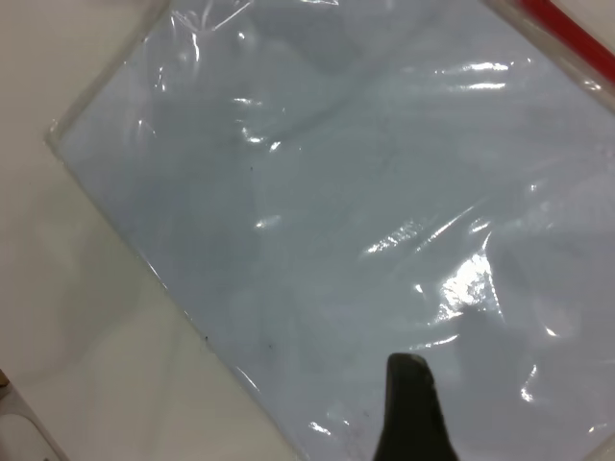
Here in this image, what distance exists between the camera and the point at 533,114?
27.2 centimetres

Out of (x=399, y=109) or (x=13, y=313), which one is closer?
(x=399, y=109)

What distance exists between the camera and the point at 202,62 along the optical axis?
32.6cm

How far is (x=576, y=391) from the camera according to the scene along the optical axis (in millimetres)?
259

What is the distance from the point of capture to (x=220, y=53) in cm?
32.3

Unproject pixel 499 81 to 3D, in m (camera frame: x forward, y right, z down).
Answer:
(0.277, 0.093, -0.073)

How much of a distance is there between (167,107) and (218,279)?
0.10 m

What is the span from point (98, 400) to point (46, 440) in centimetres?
4.2

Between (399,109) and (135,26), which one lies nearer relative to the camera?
(399,109)

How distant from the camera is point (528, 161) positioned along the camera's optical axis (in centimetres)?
27.1

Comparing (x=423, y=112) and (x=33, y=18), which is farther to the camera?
(x=33, y=18)

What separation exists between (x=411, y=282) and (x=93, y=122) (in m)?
0.21

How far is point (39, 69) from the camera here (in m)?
0.36

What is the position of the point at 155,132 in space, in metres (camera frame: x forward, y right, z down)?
(0.333, -0.083, -0.059)

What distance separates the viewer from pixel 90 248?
0.34 meters

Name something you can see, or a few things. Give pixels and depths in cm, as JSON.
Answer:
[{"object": "bag", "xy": [336, 192], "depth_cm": 29.7}]

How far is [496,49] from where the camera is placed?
27.8 cm

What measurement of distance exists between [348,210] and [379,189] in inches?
0.73
